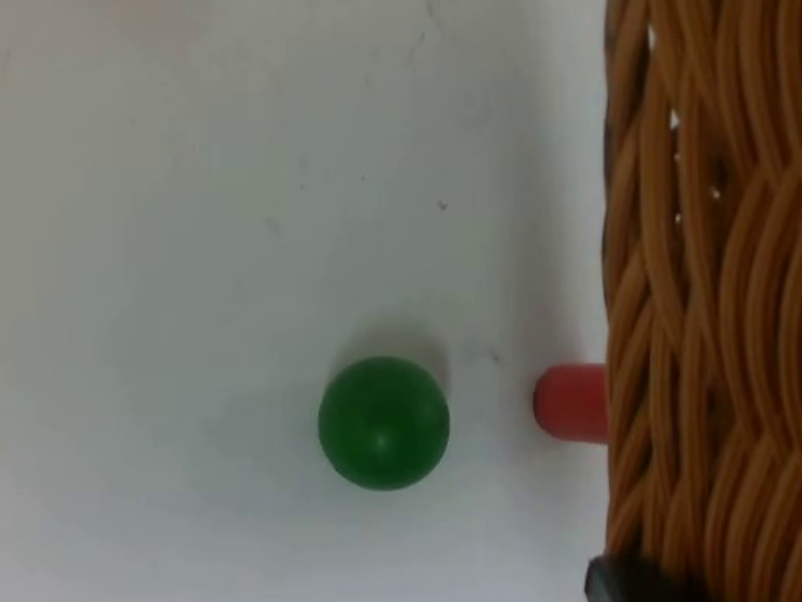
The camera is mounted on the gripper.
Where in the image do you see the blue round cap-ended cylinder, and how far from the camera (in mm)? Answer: This image doesn't seem to have a blue round cap-ended cylinder in it.
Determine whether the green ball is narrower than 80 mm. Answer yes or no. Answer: Yes.
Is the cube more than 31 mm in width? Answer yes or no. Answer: I don't see a cube.
